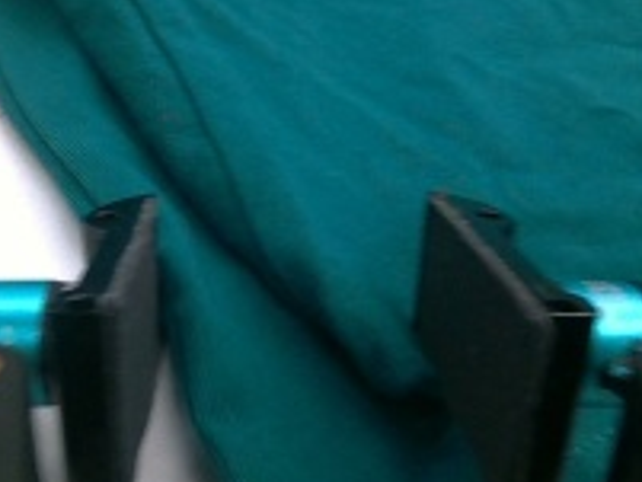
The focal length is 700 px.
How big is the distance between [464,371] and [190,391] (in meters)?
0.03

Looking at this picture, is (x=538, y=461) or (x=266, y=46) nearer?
(x=538, y=461)

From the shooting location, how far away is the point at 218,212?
3.94 inches

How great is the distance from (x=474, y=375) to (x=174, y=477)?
0.139ft

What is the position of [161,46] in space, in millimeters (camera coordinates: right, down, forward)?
(-28, -33, 117)

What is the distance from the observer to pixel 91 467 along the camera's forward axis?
72mm

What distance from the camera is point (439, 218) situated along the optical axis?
9.3cm

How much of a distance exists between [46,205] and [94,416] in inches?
2.12

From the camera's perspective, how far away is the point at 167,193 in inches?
4.09

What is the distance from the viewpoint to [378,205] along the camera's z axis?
10.7 cm

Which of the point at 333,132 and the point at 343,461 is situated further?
the point at 333,132

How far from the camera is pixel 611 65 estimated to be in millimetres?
150

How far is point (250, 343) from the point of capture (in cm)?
9.3

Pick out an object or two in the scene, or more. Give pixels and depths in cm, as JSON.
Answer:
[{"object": "shirt", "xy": [512, 59], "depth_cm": 14.5}]

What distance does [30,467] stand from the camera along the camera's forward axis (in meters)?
0.06

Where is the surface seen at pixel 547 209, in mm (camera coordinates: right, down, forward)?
(35, -5, 114)

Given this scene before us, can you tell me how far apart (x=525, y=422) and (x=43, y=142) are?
8.9cm

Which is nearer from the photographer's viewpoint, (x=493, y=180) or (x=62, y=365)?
(x=62, y=365)
